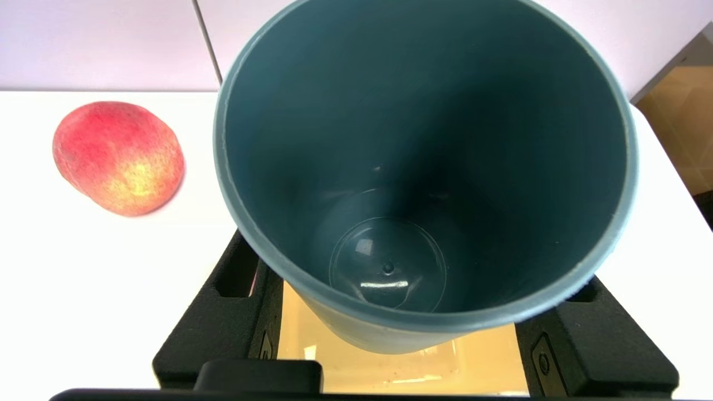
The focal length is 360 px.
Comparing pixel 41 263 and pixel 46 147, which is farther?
pixel 46 147

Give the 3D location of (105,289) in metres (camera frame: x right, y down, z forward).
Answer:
(-0.175, 0.060, 0.247)

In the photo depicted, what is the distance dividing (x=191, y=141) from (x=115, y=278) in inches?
4.96

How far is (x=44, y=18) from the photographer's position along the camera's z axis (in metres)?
0.273

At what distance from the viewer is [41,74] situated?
1.032ft

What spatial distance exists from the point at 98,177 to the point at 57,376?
124mm

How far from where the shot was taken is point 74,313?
23.8 centimetres

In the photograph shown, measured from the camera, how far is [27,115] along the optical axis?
312 millimetres

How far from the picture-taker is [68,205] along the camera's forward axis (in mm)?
275

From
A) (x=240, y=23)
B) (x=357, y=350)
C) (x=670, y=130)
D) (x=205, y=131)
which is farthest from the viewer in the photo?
(x=670, y=130)

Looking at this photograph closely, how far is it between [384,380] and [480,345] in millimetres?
70

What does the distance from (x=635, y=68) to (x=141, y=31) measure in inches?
18.30

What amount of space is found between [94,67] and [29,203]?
128mm

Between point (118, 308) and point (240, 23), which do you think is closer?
point (118, 308)

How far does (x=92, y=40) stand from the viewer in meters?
0.294

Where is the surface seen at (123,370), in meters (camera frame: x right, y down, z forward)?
(-0.148, 0.105, 0.224)

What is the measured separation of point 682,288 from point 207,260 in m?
0.366

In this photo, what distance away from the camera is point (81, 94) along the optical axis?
0.329m

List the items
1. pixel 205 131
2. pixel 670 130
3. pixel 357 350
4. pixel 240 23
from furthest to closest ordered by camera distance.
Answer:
pixel 670 130 > pixel 205 131 > pixel 240 23 > pixel 357 350

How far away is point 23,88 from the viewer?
12.80 inches

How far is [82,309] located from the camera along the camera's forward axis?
240 millimetres

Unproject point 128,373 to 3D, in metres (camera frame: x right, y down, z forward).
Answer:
(-0.144, 0.107, 0.224)

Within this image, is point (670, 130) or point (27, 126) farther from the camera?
point (670, 130)
